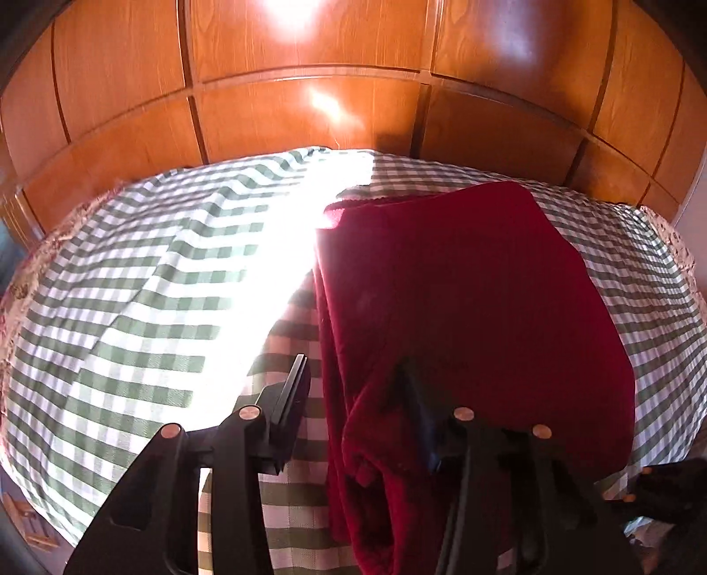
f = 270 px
Compute the depth of the green-and-white checked cover @ (133, 288) in camera coordinates. [cm] Leave out the unit.
Answer: 20.8
Determine whether point (245, 146) is positioned farther from the camera than the red cloth @ (464, 288).
Answer: yes
Depth of point (376, 131) from the viewer? [cm] Leave out the unit.
Answer: 40.5
how about point (271, 257), is it farther than 60 centimetres from the camera
Answer: no
Can you tell me which is farther away, point (452, 243) or point (238, 181)?
Answer: point (238, 181)
Find the depth of point (131, 393). [cm] Leave out the unit.
Answer: 15.3
What's the range from the camera to point (325, 94)? [cm] Leave out the unit.
Answer: 34.8
Distance, point (452, 243) to the red cloth @ (464, 288)? [cm] Leave out the unit.
Answer: 3.9
